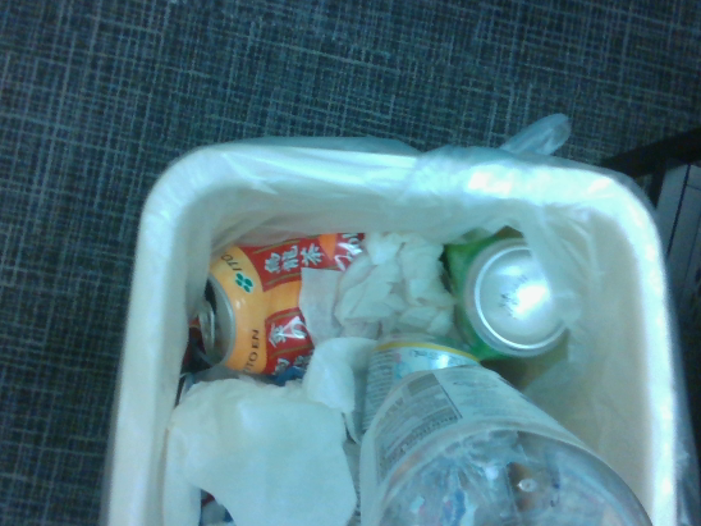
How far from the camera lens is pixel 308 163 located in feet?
0.994

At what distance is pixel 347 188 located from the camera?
1.002 ft

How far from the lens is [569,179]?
0.316m

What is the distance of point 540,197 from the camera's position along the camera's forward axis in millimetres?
315

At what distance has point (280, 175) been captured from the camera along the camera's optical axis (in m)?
0.302

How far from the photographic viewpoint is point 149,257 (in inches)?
11.77

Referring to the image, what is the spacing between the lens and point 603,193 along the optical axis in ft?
1.040

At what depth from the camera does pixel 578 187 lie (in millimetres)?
316

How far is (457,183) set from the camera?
310 mm

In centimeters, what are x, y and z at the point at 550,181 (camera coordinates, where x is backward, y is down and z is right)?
(-31.4, -3.3, 8.1)
